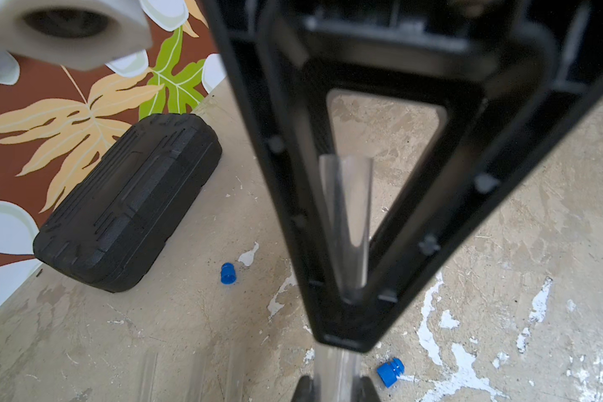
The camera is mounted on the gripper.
the black case @ [104, 234] to the blue stopper @ [393, 369] straight line: 33.6cm.
the blue stopper @ [393, 369] observed depth: 23.1cm.
the black case camera range: 31.9cm.
the black case overall length: 23.9cm.
the black case width: 14.0cm.
